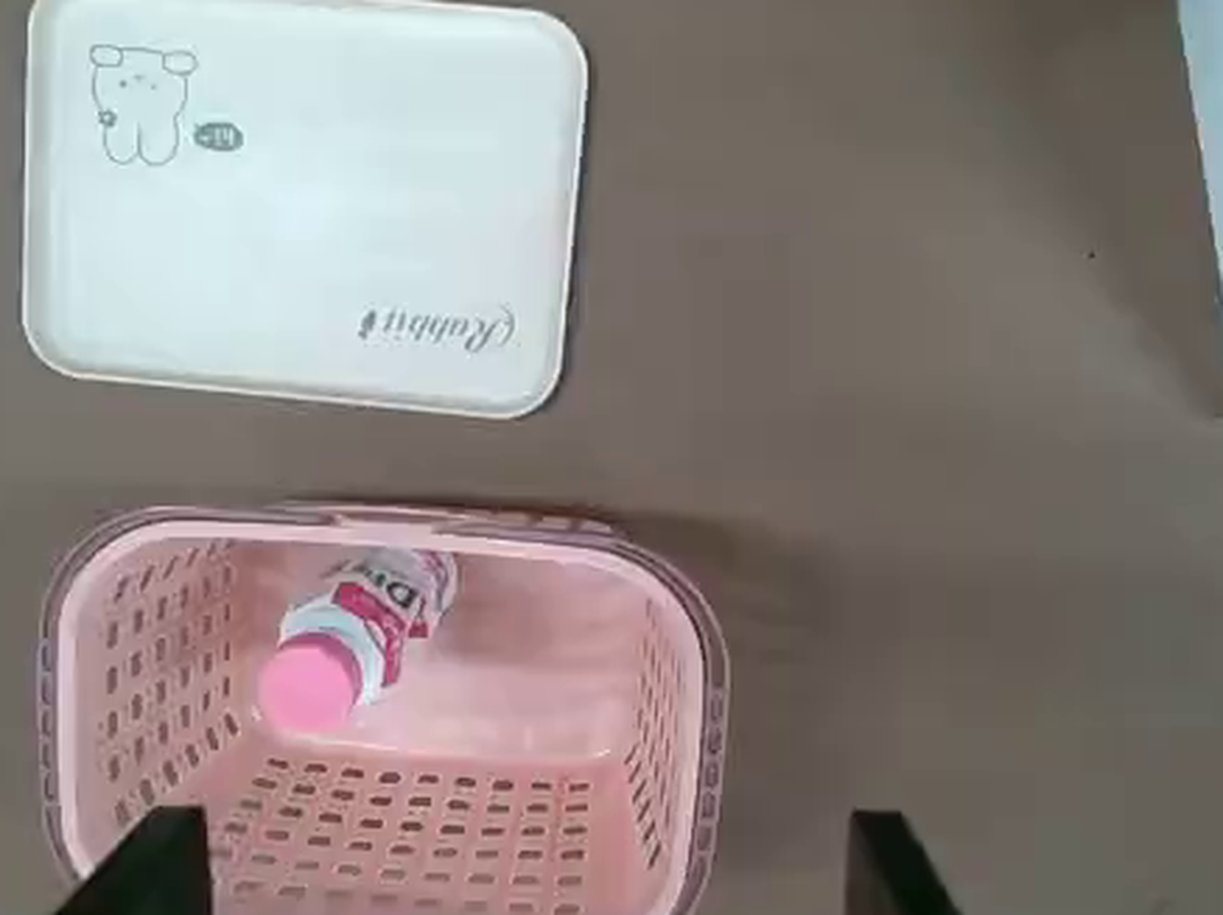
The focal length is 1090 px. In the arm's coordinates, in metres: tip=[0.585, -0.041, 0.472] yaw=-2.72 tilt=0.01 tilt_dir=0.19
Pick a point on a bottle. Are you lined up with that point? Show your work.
Bottle: at (345, 633)
Going straight down, the gripper lands at: (603, 461)
Offset right in the image ≈ -0.105 m
Offset up in the image ≈ -0.053 m
Image right, in the arm's axes = (cos(yaw), sin(yaw)) = (cos(-2.72), sin(-2.72)) = (-0.912, -0.409)
Image up, in the arm's axes = (-sin(yaw), cos(yaw)) = (0.409, -0.912)
Move = offset right * image right + offset up * image up = -0.105 * (-0.912, -0.409) + (-0.053) * (0.409, -0.912) = (0.074, 0.091) m
Target = tip + move = (0.585, -0.041) + (0.074, 0.091) = (0.659, 0.050) m
Distance to move = sqrt(0.074^2 + 0.091^2) = 0.117 m
Lined up (within 0.02 m)? 0.117 >= 0.02, so no
